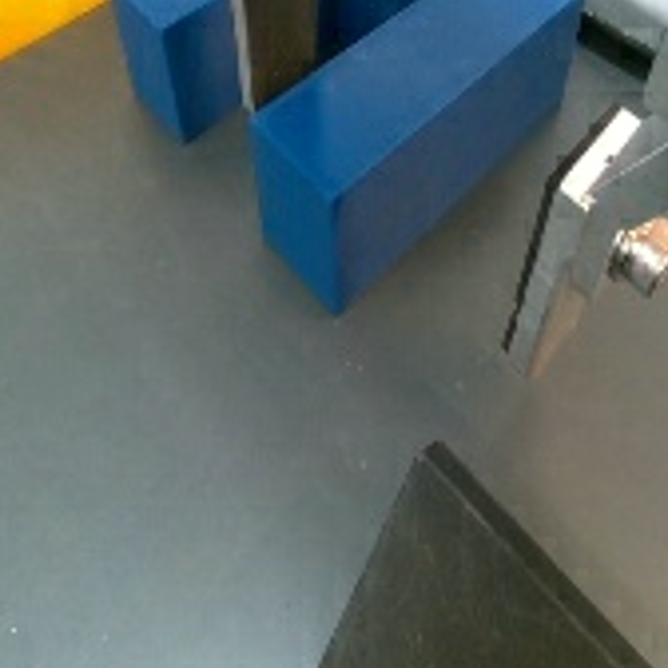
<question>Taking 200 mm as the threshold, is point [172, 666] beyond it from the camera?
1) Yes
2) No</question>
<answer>2</answer>
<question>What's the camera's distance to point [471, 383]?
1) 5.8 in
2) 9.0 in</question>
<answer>1</answer>
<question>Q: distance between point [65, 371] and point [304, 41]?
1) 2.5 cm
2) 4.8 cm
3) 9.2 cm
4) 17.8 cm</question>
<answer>3</answer>
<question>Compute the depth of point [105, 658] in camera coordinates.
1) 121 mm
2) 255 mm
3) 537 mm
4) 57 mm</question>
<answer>1</answer>
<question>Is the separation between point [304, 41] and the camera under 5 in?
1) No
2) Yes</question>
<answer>1</answer>
